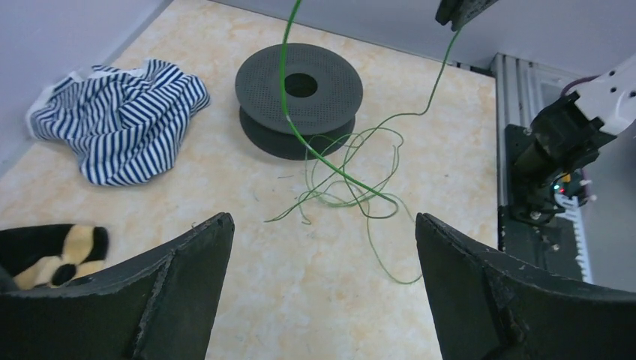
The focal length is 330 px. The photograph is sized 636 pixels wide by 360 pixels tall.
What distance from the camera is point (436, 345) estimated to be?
396 millimetres

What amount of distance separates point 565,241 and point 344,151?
361 millimetres

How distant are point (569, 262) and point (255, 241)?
0.452m

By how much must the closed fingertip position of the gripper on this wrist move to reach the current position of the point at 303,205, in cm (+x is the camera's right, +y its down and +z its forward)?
(-2.9, 1.7, 32.5)

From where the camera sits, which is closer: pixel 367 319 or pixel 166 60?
pixel 367 319

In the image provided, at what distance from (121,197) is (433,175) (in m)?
0.469

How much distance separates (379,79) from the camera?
0.633 metres

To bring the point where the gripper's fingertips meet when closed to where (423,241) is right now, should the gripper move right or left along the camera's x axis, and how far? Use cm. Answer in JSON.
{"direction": "right", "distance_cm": 4.3}

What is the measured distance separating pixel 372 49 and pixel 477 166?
322 millimetres

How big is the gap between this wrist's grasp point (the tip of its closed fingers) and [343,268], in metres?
0.302

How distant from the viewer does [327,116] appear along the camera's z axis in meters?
0.479

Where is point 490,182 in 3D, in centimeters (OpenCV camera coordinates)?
(27.7, 0.4, 53.3)

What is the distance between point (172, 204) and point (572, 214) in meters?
0.613

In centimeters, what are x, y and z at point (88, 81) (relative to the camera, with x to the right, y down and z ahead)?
(-36.3, -15.3, 49.6)

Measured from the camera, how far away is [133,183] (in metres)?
0.444

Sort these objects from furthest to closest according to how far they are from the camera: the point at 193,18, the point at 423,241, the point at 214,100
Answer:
the point at 193,18 > the point at 214,100 > the point at 423,241

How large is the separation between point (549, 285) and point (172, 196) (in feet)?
1.541

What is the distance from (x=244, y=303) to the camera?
1.302 ft

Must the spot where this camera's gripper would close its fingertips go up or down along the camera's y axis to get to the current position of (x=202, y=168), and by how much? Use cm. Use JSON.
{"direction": "up", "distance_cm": 3.7}

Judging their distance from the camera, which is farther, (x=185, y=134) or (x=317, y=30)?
(x=317, y=30)

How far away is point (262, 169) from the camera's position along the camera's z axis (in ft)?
1.636

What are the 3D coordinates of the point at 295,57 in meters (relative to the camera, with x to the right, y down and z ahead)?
(-0.047, -0.204, 0.539)

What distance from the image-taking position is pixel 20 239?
377mm

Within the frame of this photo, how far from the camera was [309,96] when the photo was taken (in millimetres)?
497

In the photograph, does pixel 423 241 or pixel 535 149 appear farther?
pixel 535 149

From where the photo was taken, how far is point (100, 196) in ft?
1.464

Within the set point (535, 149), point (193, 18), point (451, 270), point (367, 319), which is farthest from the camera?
point (193, 18)
